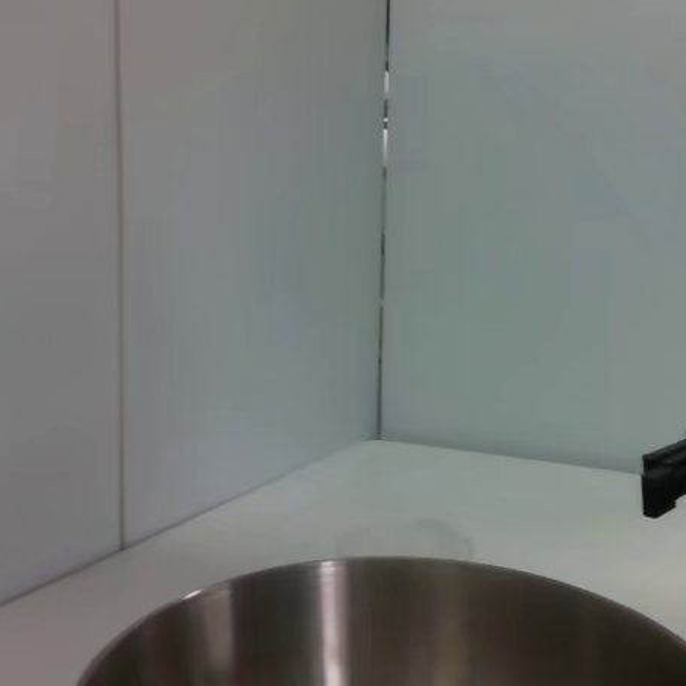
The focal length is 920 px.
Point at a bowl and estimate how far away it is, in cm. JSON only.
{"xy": [383, 621], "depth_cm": 40.3}
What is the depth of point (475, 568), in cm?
40.4
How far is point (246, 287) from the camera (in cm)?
79.4
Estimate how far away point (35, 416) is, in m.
0.594
